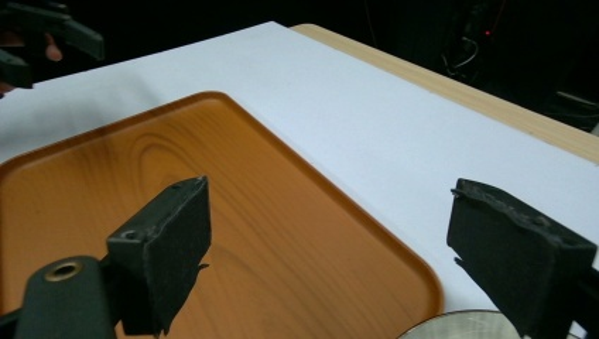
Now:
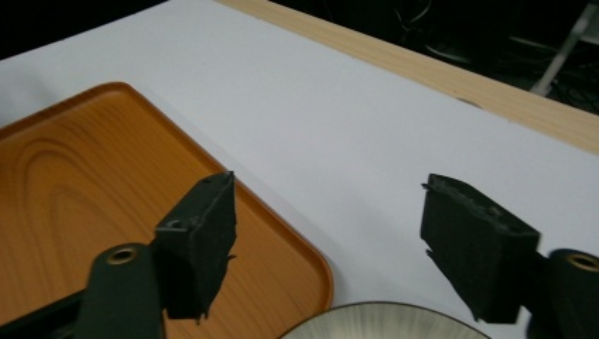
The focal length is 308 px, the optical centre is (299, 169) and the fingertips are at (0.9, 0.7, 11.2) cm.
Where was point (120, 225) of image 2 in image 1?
[228, 217]
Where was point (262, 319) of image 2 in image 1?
[373, 319]
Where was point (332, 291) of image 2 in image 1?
[442, 298]
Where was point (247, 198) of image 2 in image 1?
[345, 203]
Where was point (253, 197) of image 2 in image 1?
[352, 202]
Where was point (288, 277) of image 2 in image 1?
[393, 282]
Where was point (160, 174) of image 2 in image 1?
[260, 175]
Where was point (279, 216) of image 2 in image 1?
[380, 222]
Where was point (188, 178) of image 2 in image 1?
[286, 181]
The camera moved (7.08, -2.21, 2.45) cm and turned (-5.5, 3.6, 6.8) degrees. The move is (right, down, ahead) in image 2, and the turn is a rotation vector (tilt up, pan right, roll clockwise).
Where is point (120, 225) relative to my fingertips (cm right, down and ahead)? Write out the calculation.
Match in image 1: (228, 217)
Lens distortion: small
Without the rotation = (228, 217) rotated by (5.5, -3.6, -6.8) degrees = (213, 197)
Disparity in x = 213 - 120 = 93 px
Pixels from centre = 213 - 299 = -86 px
Depth = (focal length * move right - pixels from centre * move ahead) / disparity = (308 * 7.08 - (-86) * 2.45) / 93 = (2180.64 - (-210.7)) / 93 = 2391.34 / 93 = 25.7 cm
Right of the camera = (x - centre x) * depth / focal length = (120 - 299) * 25.7 / 308 = -14.9 cm
Down from the camera = (y - centre y) * depth / focal length = (225 - 169) * 25.7 / 308 = 4.7 cm
Offset = (right, down, depth) - fingertips = (-14.9, 4.7, 25.7) - (0.9, 0.7, 11.2) = (-15.8, 4.0, 14.5) cm
If I closed now, would that point be between the fingertips? no
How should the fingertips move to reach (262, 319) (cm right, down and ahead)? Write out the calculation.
Match in image 1: (373, 319)
Lens distortion: small
Without the rotation = (373, 319) rotated by (5.5, -3.6, -6.8) degrees = (365, 274)
Disparity in x = 365 - 262 = 103 px
Pixels from centre = 365 - 299 = 66 px
Depth = (focal length * move right - pixels from centre * move ahead) / disparity = (308 * 7.08 - 66 * 2.45) / 103 = (2180.64 - 161.7) / 103 = 2018.94 / 103 = 19.6 cm
Right of the camera ~ -2.4 cm
Down from the camera ~ 9.7 cm
Offset = (right, down, depth) - fingertips = (-2.4, 9.7, 19.6) - (0.9, 0.7, 11.2) = (-3.3, 9.0, 8.4) cm
If I closed now, would that point be between the fingertips? no
